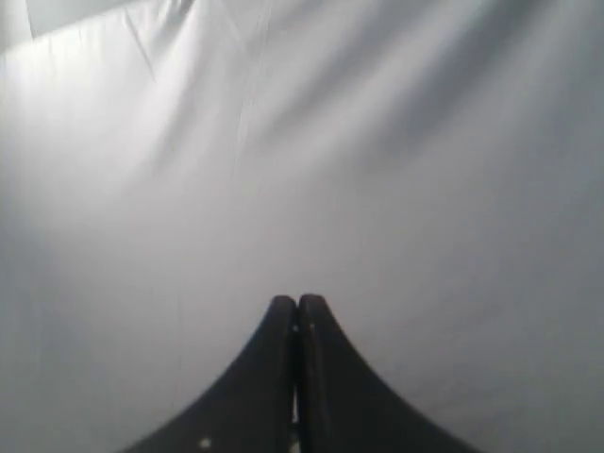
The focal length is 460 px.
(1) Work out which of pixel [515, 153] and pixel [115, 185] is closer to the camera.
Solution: Pixel [515, 153].
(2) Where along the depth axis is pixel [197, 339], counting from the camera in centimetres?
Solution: 70.7 cm.
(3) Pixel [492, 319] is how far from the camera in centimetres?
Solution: 60.6 cm.
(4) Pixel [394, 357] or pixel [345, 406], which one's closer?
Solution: Pixel [345, 406].
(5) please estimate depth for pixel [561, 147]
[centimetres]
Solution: 57.2 cm.
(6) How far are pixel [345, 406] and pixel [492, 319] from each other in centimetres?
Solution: 59.9 cm.
